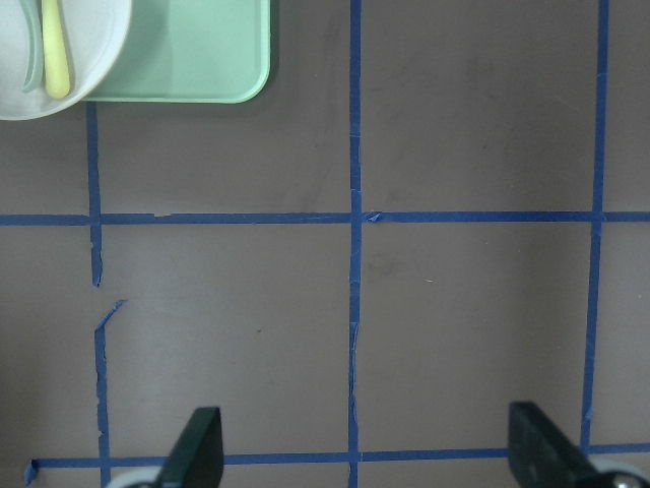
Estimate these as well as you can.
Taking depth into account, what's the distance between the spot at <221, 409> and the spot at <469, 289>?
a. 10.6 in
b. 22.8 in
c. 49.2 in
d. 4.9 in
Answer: a
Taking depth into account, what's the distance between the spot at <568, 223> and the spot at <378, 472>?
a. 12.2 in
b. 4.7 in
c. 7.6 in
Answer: a
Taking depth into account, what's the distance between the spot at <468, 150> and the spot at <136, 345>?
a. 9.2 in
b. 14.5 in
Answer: b
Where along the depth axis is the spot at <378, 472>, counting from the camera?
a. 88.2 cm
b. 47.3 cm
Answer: b
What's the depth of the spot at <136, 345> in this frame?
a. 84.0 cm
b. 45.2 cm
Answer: b
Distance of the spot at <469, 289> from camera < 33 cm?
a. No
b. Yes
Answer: a
